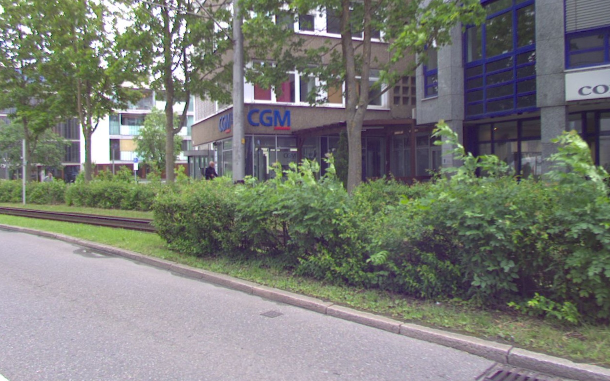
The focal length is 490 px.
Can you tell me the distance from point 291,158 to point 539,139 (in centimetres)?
1088

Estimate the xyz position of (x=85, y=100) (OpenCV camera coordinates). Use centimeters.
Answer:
(-1143, -457, 2491)

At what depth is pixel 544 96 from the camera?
13.4 meters

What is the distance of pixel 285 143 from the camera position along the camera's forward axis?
887 inches

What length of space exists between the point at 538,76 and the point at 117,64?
1627cm

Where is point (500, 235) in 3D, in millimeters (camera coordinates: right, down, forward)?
(1866, 414, 4724)

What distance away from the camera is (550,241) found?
180 inches

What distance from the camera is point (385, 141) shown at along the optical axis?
24655mm

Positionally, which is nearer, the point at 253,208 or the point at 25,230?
the point at 253,208

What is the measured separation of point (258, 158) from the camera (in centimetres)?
2248

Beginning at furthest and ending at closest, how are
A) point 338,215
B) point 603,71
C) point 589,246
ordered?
point 603,71 > point 338,215 > point 589,246

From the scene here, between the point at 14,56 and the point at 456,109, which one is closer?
the point at 456,109

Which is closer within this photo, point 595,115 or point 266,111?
point 595,115

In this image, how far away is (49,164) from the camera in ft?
154

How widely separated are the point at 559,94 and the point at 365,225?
32.1ft

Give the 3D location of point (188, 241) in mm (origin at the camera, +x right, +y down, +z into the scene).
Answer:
(-2124, 896, 8859)

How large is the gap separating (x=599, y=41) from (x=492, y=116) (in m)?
3.82

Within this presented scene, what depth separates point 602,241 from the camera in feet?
14.1

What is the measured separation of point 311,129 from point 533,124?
9.48 m

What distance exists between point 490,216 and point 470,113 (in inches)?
501

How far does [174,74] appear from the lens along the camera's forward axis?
59.8ft

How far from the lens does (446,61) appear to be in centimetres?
1683

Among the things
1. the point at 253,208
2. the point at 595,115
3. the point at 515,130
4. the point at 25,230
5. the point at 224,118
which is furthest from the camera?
the point at 224,118
